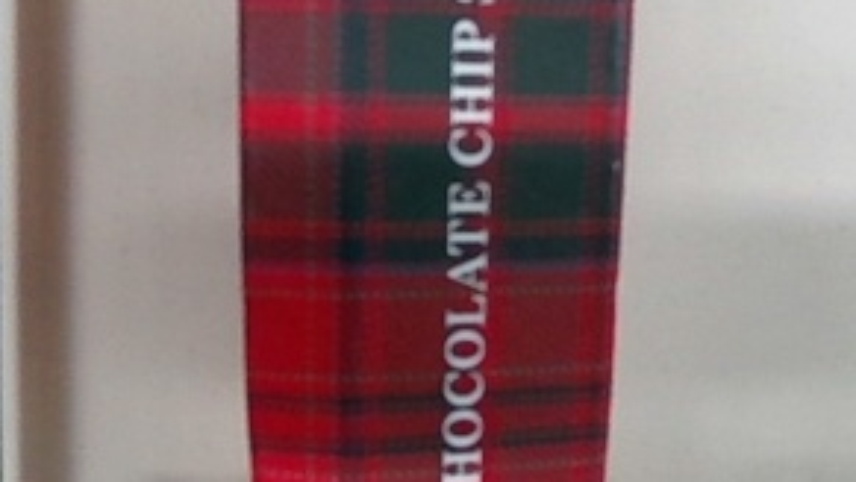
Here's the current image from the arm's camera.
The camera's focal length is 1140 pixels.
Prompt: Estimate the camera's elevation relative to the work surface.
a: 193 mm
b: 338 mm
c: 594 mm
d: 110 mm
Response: a

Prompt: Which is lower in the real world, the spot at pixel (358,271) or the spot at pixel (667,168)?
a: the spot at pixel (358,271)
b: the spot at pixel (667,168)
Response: b

